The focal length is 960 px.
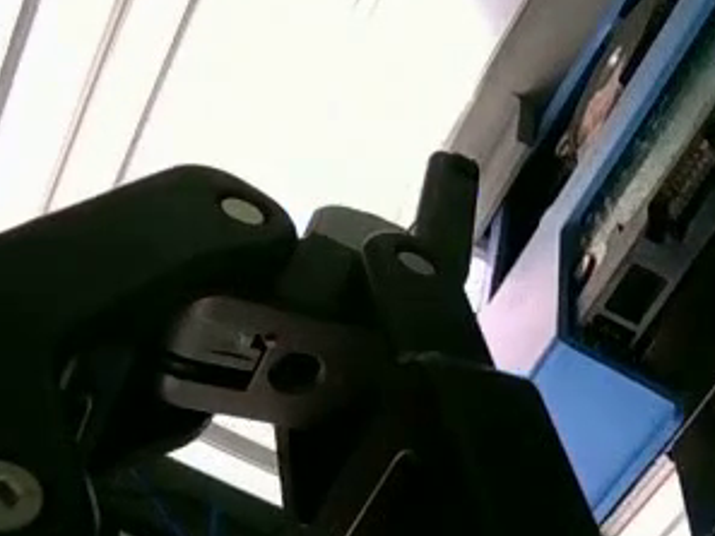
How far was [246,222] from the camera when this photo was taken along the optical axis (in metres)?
0.11

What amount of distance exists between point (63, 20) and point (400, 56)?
94 millimetres

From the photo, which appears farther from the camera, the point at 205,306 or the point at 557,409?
the point at 557,409

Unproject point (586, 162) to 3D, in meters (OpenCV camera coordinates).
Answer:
(0.041, -0.019, 0.169)

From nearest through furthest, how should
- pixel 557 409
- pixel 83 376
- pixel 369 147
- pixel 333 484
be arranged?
pixel 83 376
pixel 333 484
pixel 557 409
pixel 369 147

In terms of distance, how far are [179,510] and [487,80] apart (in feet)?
3.94

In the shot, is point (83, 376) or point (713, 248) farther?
point (713, 248)

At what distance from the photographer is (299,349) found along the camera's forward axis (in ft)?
0.34

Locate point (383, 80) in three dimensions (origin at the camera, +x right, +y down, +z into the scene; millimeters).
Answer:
(8, -53, 277)

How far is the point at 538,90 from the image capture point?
263mm

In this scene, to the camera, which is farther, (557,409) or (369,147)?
(369,147)

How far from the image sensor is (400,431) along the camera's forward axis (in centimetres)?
9.3

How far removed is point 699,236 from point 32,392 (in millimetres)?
83

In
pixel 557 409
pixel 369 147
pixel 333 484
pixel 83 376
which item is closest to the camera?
pixel 83 376

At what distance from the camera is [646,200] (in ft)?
0.41

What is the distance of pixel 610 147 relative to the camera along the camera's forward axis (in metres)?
0.15

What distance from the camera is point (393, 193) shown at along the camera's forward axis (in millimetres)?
291

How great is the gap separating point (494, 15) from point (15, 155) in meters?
0.15

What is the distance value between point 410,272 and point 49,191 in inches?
8.76

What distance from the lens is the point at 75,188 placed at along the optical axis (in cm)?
31.0

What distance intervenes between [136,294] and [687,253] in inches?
2.74

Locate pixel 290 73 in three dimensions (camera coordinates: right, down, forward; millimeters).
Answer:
(-18, -55, 281)

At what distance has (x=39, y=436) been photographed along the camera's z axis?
0.07 m
